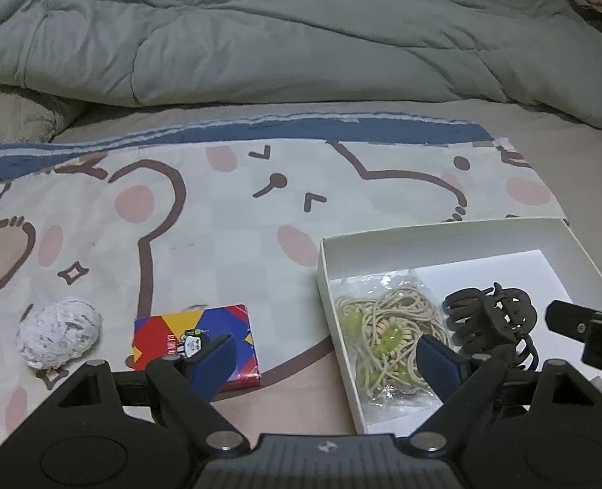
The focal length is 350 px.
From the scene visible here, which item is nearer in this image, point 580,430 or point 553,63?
point 580,430

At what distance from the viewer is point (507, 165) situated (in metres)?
0.405

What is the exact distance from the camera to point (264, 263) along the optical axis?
29.7cm

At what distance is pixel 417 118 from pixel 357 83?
11.4cm

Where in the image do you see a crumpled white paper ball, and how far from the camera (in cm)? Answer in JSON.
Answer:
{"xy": [58, 331], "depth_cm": 20.7}

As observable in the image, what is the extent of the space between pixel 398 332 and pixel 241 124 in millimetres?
337

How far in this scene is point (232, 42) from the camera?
47.0 cm

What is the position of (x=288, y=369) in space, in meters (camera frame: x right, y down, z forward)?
(-0.010, 0.090, 0.239)

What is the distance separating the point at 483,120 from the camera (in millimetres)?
543

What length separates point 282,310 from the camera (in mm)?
272

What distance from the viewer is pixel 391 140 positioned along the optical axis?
0.434 meters

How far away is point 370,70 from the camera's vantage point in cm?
51.7

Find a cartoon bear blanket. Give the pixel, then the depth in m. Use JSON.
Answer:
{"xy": [142, 218], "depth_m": 0.313}

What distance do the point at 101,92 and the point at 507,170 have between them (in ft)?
1.983

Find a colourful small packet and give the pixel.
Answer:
[197, 338]

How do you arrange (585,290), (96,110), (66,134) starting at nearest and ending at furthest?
1. (585,290)
2. (66,134)
3. (96,110)

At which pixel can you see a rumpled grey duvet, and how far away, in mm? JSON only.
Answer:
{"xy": [281, 28], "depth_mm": 486}

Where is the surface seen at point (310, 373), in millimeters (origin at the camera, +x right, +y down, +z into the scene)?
(6, 93, 238)

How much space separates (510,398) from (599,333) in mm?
75

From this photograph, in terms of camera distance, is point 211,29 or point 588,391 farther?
point 211,29

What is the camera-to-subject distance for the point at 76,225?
306mm
